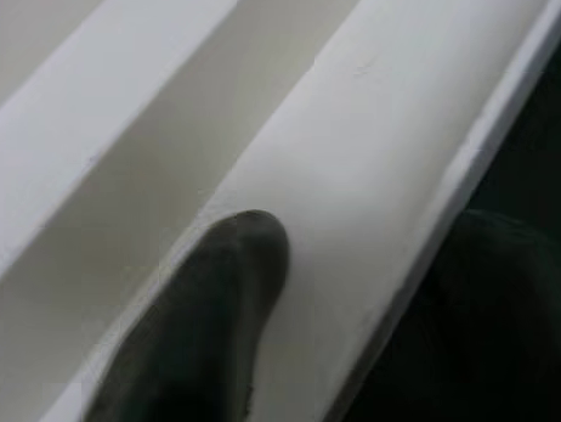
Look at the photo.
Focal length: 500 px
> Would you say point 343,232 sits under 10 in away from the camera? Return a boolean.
True
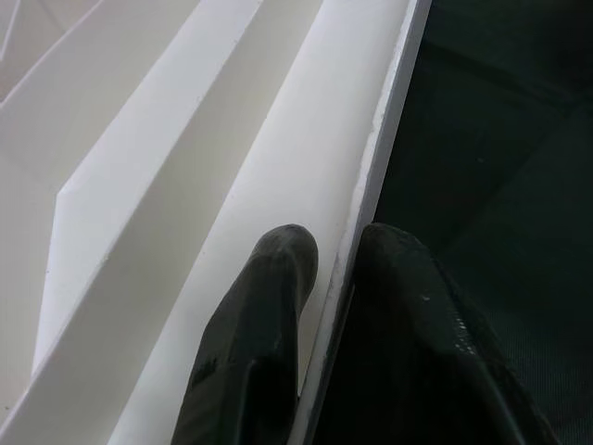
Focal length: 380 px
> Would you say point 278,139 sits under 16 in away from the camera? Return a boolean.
True
